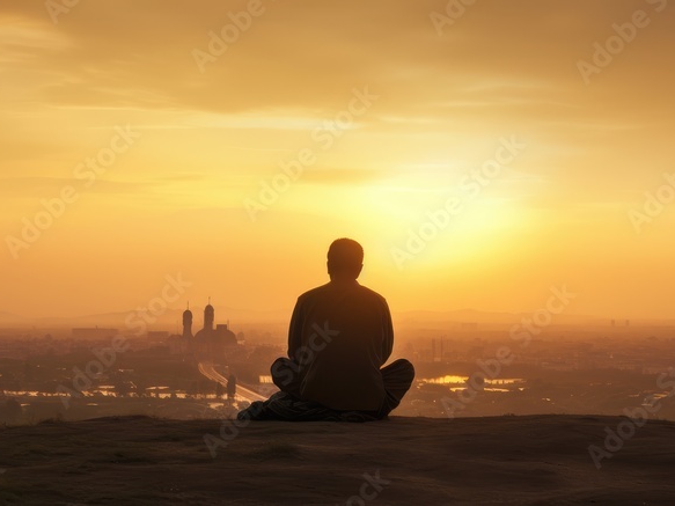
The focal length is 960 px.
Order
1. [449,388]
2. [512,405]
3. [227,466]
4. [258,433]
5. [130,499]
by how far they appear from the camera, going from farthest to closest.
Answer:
1. [449,388]
2. [512,405]
3. [258,433]
4. [227,466]
5. [130,499]

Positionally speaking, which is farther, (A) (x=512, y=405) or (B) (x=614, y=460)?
(A) (x=512, y=405)

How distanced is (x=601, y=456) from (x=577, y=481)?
1117 millimetres

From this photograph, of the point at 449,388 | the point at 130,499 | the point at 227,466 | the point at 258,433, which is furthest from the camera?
the point at 449,388

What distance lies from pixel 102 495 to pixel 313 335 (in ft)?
15.0

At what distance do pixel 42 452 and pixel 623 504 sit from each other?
15.9ft

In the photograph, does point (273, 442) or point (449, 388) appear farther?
point (449, 388)

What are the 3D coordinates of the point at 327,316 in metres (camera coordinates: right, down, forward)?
(-0.12, 0.73, 10.91)

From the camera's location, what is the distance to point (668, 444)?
8762 mm

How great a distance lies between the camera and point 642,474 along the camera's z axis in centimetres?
768

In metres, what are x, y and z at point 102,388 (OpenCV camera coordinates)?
(-17.98, 10.40, 74.25)

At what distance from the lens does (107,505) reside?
631 centimetres

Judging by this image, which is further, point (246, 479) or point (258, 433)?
point (258, 433)

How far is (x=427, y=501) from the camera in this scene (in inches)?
258

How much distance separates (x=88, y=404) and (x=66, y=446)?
47.9m

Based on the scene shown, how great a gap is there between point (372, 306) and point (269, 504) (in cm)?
488

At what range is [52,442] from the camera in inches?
350

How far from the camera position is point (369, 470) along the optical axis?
748 centimetres

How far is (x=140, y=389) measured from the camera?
70724mm

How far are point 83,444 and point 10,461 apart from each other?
1052mm

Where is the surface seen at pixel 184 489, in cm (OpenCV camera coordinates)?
(-108, 167, 683)

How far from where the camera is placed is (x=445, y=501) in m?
6.58

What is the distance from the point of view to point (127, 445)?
8.72m
